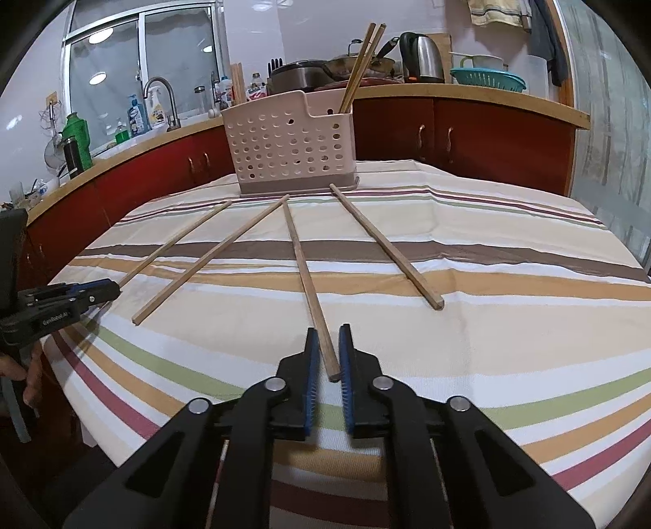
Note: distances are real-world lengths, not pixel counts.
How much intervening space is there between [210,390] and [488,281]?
190 mm

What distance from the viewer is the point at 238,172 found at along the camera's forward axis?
354mm

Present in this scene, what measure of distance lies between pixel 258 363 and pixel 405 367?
77mm

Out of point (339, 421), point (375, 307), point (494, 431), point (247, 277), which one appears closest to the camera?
point (494, 431)

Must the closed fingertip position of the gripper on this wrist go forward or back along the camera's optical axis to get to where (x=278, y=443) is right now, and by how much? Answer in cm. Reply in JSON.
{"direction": "back", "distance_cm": 3.9}

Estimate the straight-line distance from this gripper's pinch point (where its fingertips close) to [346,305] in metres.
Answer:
0.033

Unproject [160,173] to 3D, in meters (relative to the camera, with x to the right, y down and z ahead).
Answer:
(-0.597, -0.365, 0.698)

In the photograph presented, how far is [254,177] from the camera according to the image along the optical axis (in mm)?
351

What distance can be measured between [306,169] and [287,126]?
0.222ft

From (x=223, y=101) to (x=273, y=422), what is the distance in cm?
157.2

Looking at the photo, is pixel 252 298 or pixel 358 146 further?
pixel 358 146

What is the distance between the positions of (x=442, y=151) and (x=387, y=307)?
2.005ft

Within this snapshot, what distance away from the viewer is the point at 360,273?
0.179m

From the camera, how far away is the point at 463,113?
460 millimetres

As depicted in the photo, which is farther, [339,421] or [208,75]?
[208,75]

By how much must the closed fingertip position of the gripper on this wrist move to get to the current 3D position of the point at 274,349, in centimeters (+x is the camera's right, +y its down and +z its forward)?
(-3.0, 0.6, 0.5)

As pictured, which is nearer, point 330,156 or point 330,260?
point 330,260

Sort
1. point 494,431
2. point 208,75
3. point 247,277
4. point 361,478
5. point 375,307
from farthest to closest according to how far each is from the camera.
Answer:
1. point 208,75
2. point 247,277
3. point 375,307
4. point 361,478
5. point 494,431

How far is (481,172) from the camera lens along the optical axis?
20.39 inches

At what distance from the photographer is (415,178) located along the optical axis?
34.1cm

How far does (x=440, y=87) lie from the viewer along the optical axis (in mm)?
449

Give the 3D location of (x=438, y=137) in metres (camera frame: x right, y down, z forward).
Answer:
(0.301, -0.369, 0.550)

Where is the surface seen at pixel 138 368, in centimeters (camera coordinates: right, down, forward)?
(-12.7, 6.4, 12.4)

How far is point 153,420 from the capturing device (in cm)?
9.6

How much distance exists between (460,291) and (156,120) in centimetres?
163.6

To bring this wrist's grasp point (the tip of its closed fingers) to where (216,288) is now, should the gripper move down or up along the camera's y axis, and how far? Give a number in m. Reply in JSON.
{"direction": "up", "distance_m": 0.026}

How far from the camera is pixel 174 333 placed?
15.0 centimetres
